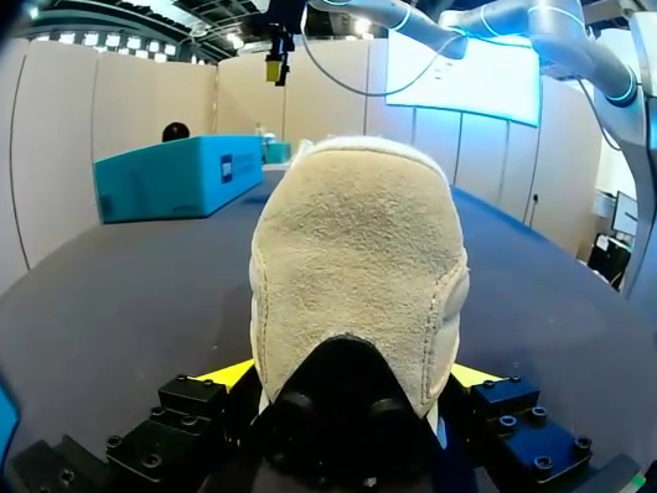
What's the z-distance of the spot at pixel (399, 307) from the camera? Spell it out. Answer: seven centimetres
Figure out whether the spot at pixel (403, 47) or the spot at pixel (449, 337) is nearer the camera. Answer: the spot at pixel (449, 337)
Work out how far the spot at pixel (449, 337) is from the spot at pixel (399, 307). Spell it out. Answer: two centimetres
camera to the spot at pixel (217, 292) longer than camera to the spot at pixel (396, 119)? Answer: no
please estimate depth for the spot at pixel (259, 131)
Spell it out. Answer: one hundred eighty-eight centimetres
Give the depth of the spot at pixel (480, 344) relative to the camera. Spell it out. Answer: fifteen centimetres
